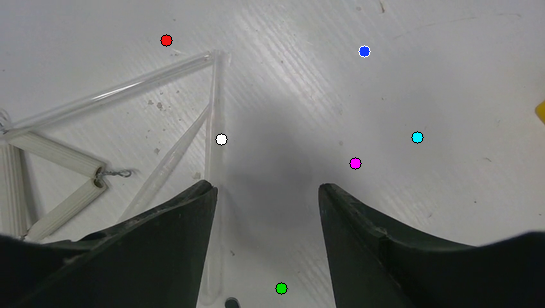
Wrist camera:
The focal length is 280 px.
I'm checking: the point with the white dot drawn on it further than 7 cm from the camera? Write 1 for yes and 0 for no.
1
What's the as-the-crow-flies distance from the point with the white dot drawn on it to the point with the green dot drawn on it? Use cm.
10.3 cm.
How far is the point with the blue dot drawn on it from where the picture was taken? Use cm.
15.5 cm.
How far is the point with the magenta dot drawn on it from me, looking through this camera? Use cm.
16.5 cm.
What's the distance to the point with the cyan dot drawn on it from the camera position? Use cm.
16.2 cm.
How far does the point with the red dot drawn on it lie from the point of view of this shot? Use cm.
15.7 cm.
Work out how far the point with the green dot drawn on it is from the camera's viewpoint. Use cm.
17.9 cm.
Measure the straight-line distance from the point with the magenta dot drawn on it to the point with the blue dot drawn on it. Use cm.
6.4 cm.
